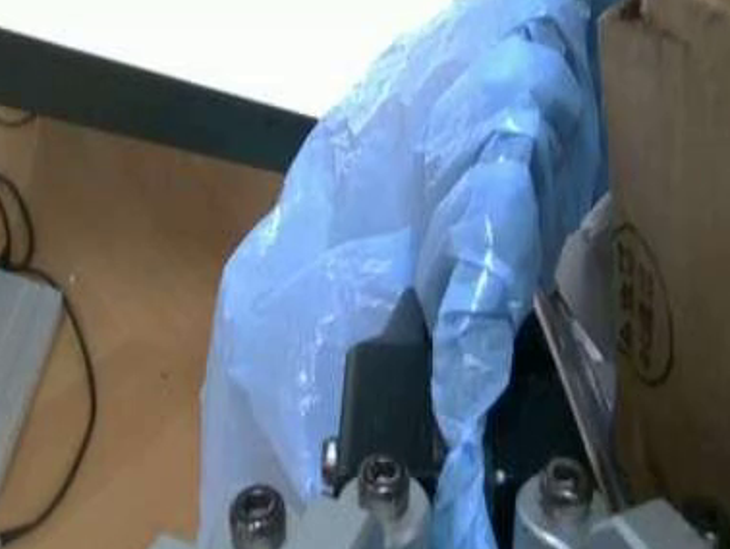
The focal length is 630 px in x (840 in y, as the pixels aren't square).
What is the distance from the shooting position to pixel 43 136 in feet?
3.578

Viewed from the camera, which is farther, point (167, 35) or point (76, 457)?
point (76, 457)

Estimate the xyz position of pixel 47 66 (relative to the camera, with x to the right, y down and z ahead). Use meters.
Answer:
(-0.120, -0.058, 0.242)

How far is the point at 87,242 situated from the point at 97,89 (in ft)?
2.828

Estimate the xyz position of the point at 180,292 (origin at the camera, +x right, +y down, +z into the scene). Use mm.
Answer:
(-309, 25, 1061)

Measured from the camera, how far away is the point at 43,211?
1034 mm

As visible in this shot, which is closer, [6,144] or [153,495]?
[153,495]

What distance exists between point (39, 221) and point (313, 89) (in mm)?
910

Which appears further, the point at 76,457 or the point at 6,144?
the point at 6,144

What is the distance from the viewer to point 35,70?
245 mm

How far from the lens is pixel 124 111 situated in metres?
0.260

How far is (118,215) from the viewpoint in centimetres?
108.5

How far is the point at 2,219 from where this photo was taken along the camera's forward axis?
1005 mm

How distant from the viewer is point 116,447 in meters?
0.908

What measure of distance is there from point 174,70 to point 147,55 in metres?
0.010

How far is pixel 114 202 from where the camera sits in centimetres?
109.2

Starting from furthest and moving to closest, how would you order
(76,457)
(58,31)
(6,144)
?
(6,144) > (76,457) > (58,31)

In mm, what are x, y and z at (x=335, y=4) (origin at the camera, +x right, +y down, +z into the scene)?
(-13, -92, 293)

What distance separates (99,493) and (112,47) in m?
0.750

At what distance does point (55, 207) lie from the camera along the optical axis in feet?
3.438

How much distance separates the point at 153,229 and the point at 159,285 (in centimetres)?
8.8

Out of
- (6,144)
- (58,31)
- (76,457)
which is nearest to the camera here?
(58,31)

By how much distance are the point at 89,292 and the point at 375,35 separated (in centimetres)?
84.0
